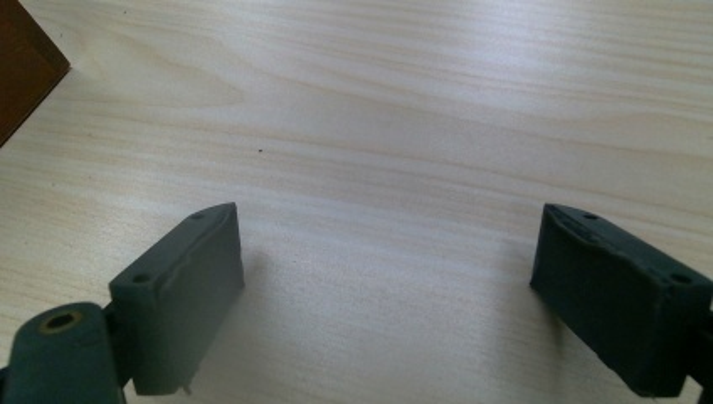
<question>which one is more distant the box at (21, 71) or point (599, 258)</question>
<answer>The box at (21, 71).</answer>
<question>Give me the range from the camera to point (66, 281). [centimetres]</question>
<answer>10.2cm.</answer>
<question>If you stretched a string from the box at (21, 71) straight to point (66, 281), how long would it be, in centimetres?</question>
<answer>7.7cm.</answer>
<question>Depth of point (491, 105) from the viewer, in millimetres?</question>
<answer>134mm.</answer>
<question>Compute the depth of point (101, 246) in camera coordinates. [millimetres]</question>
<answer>108mm.</answer>
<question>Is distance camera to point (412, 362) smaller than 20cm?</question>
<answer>Yes.</answer>
